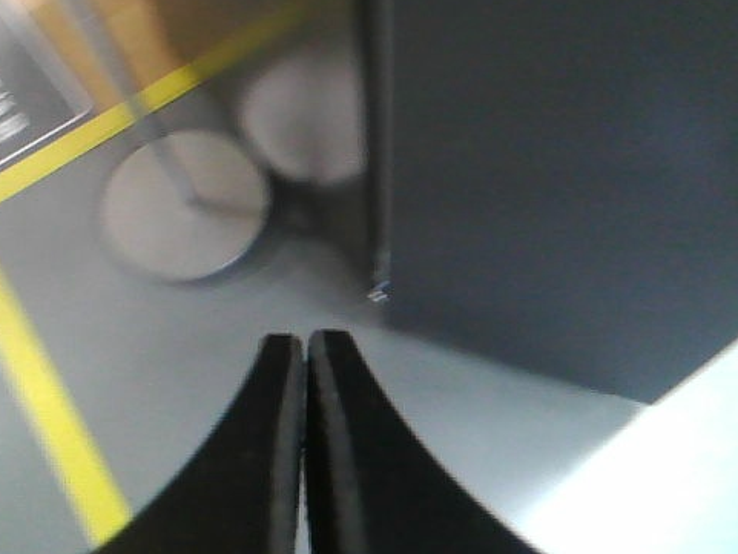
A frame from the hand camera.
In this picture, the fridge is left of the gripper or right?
Right
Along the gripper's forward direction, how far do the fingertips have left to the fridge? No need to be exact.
Around 0.38 meters
